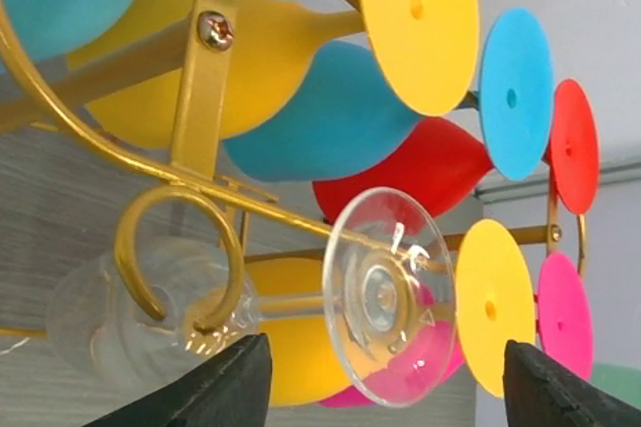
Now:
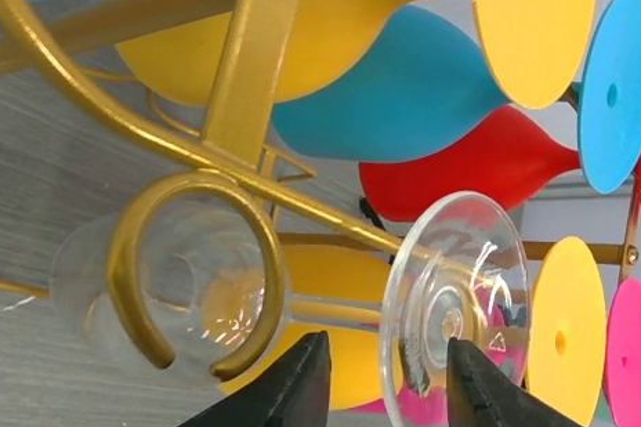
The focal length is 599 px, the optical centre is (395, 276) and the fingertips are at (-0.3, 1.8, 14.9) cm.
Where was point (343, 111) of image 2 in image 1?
[288, 137]
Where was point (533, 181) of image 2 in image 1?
[467, 181]
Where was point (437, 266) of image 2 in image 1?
[366, 246]
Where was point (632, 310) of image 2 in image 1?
[560, 281]
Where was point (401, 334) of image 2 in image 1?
[337, 306]
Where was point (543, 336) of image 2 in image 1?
[472, 305]
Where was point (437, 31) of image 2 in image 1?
[362, 57]
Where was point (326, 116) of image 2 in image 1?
[274, 144]
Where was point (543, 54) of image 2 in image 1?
[437, 71]
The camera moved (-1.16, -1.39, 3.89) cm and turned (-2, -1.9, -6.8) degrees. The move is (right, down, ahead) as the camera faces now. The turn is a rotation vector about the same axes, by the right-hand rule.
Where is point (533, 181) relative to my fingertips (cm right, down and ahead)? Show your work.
In image 1: (467, 181)
Lens distortion: small
With the camera's turn undone = (467, 181) rotated by (2, 1.9, 6.8) degrees = (500, 169)
Disparity in x = 500 - 533 = -33 px
Pixels from centre = 500 - 395 = 105 px
Depth = (focal length · move right - pixels from centre · move ahead) / disparity = (599 · (-1.16) - 105 · 3.89) / (-33) = (-694.84 - 408.45) / (-33) = -1103.29 / (-33) = 33.4 cm
Right of the camera = (x - centre x) · depth / focal length = (533 - 395) · 33.4 / 599 = 7.7 cm
Down from the camera = (y - centre y) · depth / focal length = (181 - 276) · 33.4 / 599 = -5.3 cm
From the fingertips = (right, down, depth) - fingertips = (7.7, -5.3, 33.4) - (-0.3, 1.8, 14.9) = (8.0, -7.1, 18.5) cm
Would closing now pinch that exact spot? no
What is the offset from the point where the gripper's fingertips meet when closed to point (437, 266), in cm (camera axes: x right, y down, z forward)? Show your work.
In image 1: (366, 246)
Lens distortion: small
With the camera's turn undone = (366, 246) rotated by (2, 1.9, 6.8) degrees = (391, 223)
Disparity in x = 391 - 437 = -46 px
Pixels from centre = 391 - 395 = -4 px
Depth = (focal length · move right - pixels from centre · move ahead) / disparity = (599 · (-1.16) - (-4) · 3.89) / (-46) = (-694.84 - (-15.56)) / (-46) = -679.28 / (-46) = 14.8 cm
Right of the camera = (x - centre x) · depth / focal length = (437 - 395) · 14.8 / 599 = 1.0 cm
Down from the camera = (y - centre y) · depth / focal length = (266 - 276) · 14.8 / 599 = -0.2 cm
From the fingertips = (right, down, depth) - fingertips = (1.0, -0.2, 14.8) - (-0.3, 1.8, 14.9) = (1.3, -2.0, -0.1) cm
Would closing now pinch that exact spot? no
